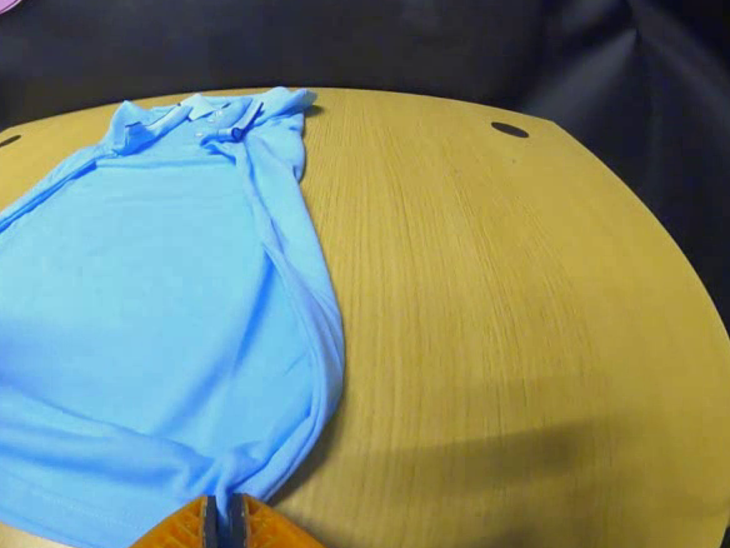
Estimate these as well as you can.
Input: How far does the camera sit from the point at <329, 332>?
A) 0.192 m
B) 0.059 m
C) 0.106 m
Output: A)
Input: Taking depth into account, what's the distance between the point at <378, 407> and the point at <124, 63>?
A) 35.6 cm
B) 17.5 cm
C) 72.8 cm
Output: C)
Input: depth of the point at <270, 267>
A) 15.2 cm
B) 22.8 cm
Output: B)
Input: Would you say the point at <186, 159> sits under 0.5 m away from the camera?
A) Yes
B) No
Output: A)
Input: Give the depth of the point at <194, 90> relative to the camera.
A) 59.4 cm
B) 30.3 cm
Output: A)
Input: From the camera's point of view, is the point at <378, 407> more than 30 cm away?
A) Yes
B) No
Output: B)
